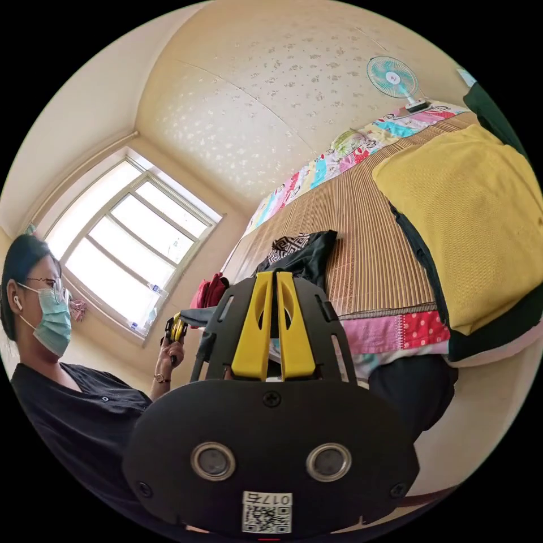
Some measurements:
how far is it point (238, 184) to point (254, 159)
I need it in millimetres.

429 millimetres

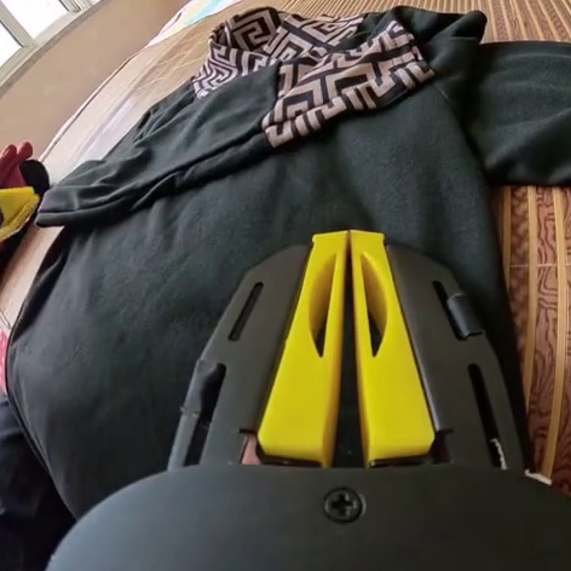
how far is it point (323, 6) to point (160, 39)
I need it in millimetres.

804 millimetres

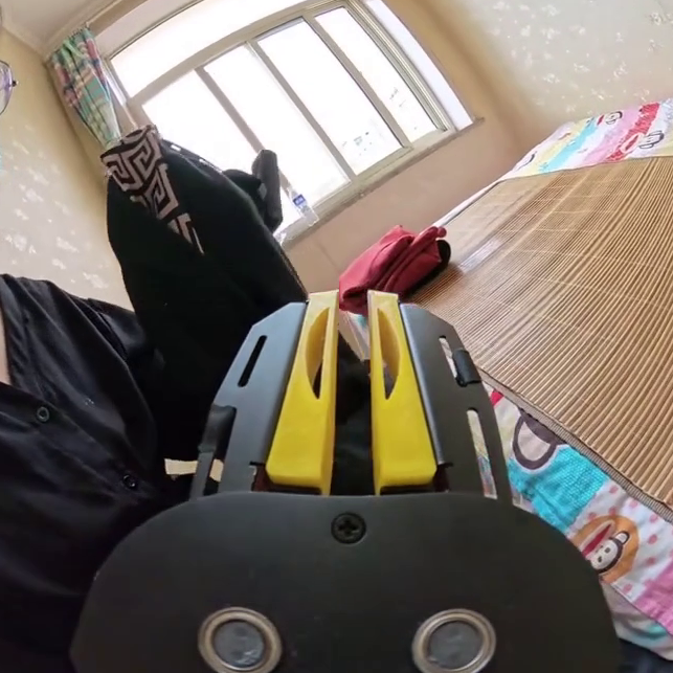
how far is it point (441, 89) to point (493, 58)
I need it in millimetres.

434 millimetres

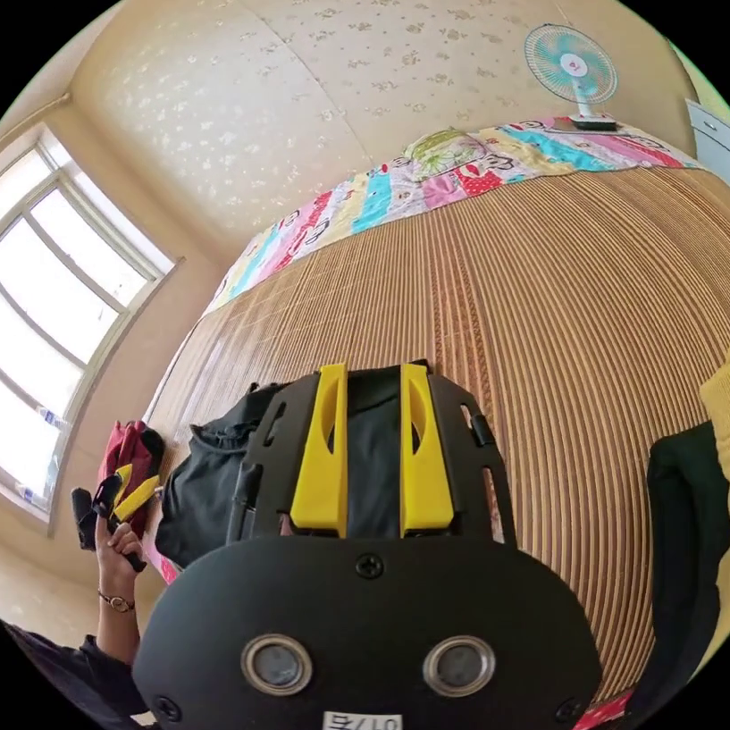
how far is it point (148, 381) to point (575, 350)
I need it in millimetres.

1819 millimetres

